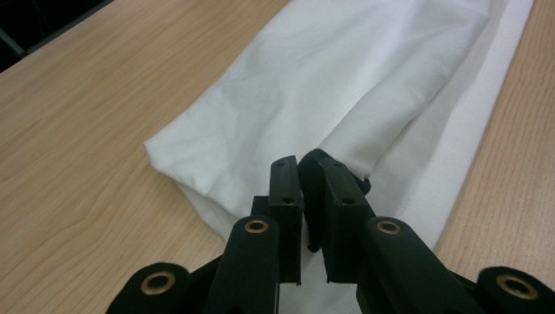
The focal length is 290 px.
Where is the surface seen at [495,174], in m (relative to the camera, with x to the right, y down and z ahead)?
(0.106, 0.008, 0.137)

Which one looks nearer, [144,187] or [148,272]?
[148,272]

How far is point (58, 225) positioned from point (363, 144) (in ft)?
0.658

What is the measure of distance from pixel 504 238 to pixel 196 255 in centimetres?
14.2

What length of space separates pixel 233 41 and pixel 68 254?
223 millimetres

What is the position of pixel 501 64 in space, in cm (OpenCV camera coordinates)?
(14.1, -5.8, 17.7)

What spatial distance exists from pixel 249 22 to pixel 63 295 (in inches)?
10.79

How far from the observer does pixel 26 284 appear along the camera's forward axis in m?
0.165

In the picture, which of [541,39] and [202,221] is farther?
[541,39]

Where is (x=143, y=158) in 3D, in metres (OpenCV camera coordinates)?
(-0.098, 0.001, 0.207)

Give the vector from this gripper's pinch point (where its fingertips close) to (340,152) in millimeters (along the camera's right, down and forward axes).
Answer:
(20, -10, 19)

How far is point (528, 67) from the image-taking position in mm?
172

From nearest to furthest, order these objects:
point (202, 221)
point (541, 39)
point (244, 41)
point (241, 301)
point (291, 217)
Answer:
point (241, 301)
point (291, 217)
point (202, 221)
point (541, 39)
point (244, 41)

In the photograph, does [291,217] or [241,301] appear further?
[291,217]

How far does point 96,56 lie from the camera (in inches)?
13.52

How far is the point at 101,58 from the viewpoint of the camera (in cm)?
33.8

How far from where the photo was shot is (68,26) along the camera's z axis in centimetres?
157.9

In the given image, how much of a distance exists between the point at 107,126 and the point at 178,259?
0.156 metres

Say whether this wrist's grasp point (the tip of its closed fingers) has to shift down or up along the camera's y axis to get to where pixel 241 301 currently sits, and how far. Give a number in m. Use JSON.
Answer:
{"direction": "down", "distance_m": 0.017}

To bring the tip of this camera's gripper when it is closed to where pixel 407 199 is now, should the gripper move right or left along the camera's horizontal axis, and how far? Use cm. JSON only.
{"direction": "right", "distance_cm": 5.4}

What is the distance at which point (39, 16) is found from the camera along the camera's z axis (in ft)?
4.852

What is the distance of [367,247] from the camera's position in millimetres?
66

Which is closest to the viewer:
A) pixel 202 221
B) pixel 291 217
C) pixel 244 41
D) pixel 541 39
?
pixel 291 217

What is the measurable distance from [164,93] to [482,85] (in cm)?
24.1

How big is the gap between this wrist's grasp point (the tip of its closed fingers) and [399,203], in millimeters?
55

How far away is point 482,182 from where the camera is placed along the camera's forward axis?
0.447 ft

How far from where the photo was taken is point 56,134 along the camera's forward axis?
0.257m
